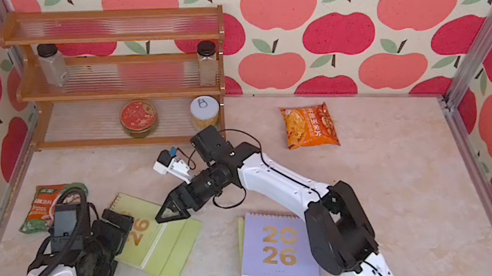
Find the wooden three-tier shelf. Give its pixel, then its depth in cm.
(135, 73), 119.4 cm
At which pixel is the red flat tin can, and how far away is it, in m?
(138, 118), 1.120 m
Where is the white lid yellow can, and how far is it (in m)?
(204, 108), 1.117 m
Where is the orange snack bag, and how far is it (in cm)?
(302, 123), 111.6 cm
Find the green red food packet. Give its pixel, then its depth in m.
(45, 196), 1.002 m
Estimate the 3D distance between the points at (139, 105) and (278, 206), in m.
0.545
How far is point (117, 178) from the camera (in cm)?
107.7
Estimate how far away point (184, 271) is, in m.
0.908
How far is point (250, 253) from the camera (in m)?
0.849
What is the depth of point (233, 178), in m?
0.814
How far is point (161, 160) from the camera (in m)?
0.930
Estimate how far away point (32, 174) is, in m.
1.073
